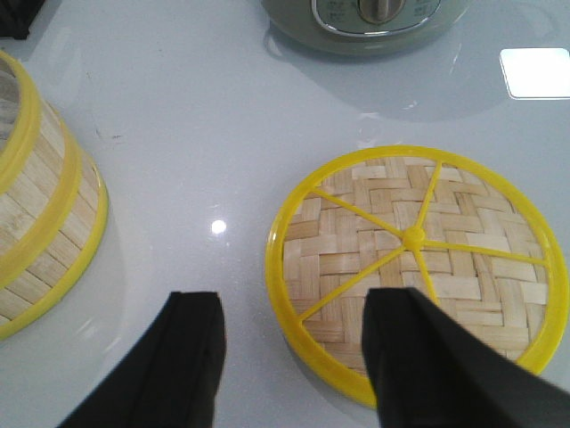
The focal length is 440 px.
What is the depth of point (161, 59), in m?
0.528
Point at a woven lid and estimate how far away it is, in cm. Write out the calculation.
Location: (398, 216)
Opposite edges: (270, 296), (554, 240)
Apparent span = sqrt((554 - 270)^2 + (296 - 240)^2) = 289 px
Real span: about 22.1 cm
Depth = focal length * real span / apparent span = 440 * 22.1 / 289 = 33.6 cm
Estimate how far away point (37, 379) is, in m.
0.334
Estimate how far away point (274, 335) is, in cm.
33.8
